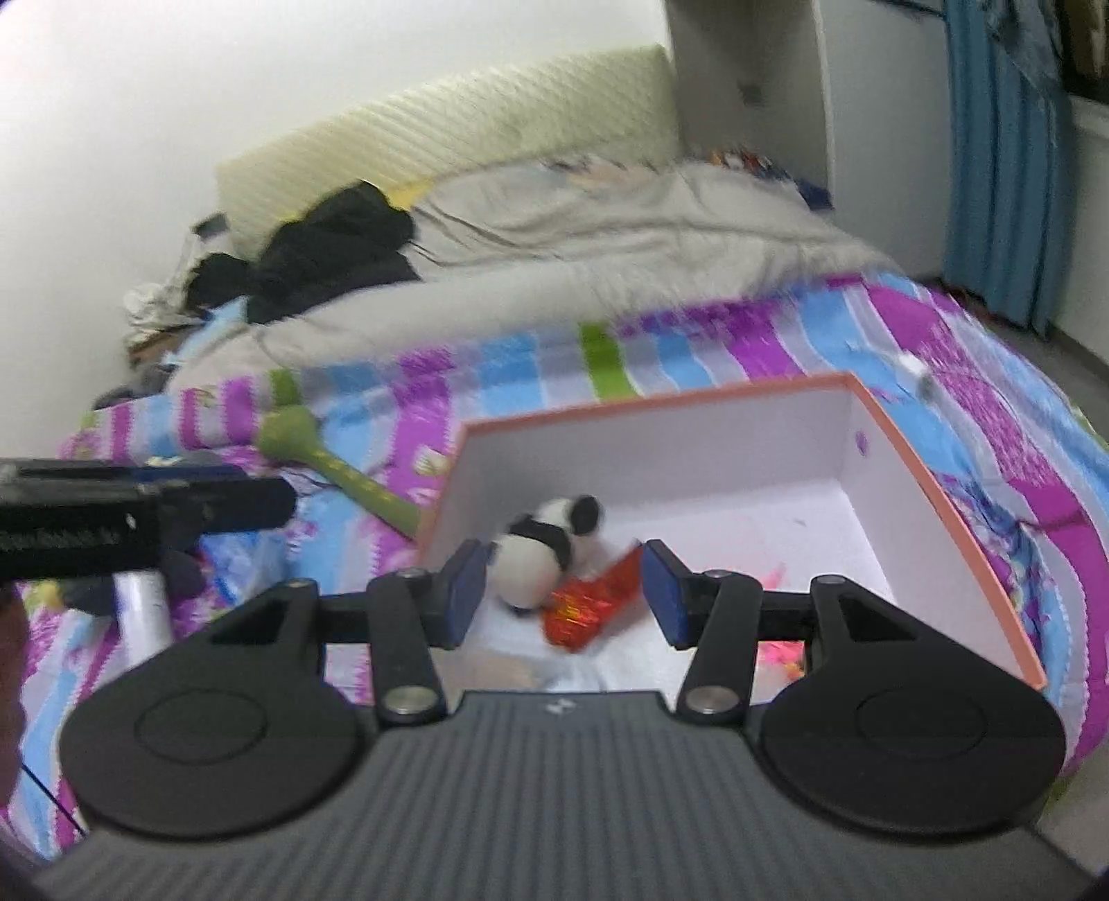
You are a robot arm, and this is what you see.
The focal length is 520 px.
<question>Estimate the actual length of the panda. Roughly is fine. Tell me briefly.</question>
<answer>11 cm, roughly.</answer>
<question>Let's figure out how wide the panda is. Roughly is fine. Tell me briefly.</question>
<answer>Approximately 6 cm.</answer>
<question>I'd like the distance from the camera to the padded headboard. Roughly is fine. Tell me briefly.</question>
<answer>It's roughly 164 cm from the lens.</answer>
